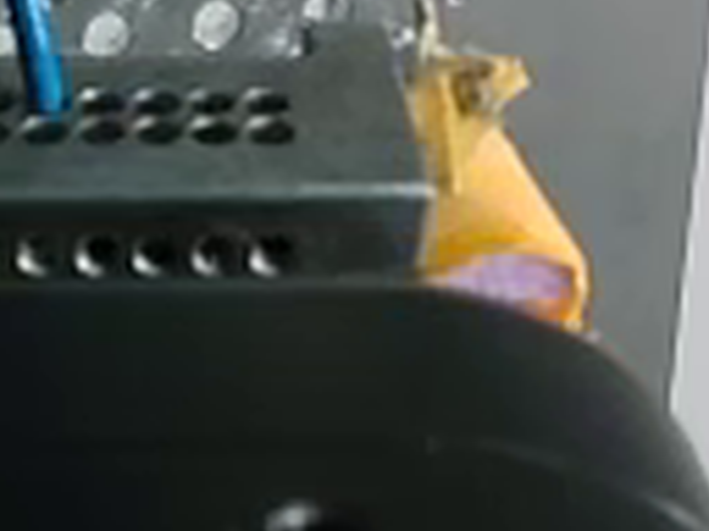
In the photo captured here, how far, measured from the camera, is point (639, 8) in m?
0.321

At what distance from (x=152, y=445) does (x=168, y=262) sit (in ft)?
0.145

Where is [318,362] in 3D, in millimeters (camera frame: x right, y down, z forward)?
(-2, 5, 87)

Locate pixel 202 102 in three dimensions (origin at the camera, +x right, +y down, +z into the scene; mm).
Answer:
(-12, -13, 130)

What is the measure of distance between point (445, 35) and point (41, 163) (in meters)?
0.201

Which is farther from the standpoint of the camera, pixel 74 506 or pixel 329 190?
pixel 329 190

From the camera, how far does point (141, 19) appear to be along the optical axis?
0.297m

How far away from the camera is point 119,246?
0.121 metres

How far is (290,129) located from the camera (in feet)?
0.417

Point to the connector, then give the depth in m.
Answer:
(263, 168), 0.122 m

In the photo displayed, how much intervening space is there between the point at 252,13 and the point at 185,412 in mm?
225

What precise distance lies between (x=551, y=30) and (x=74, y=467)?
0.250m

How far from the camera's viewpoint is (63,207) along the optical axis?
0.386ft

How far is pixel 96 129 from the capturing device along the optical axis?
126mm

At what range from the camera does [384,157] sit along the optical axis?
0.408 ft

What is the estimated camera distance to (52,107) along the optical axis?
12.6cm
